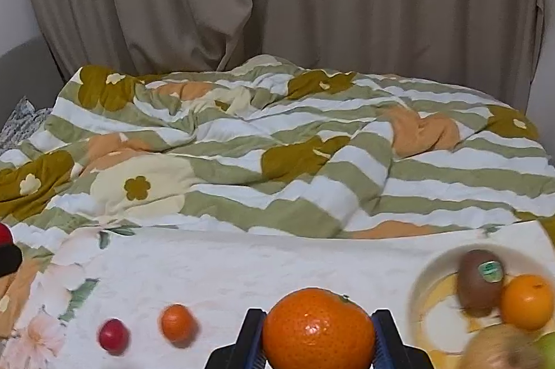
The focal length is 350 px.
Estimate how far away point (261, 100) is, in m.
1.011
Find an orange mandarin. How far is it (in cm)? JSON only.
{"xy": [318, 340], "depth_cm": 9.8}
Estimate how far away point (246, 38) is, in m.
1.188
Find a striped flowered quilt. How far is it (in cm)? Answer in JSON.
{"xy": [260, 155], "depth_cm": 77.0}
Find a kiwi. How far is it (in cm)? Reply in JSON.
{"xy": [476, 279], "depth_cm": 29.3}
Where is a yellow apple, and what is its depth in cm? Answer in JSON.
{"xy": [499, 363], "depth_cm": 21.1}
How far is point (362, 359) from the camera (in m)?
0.100
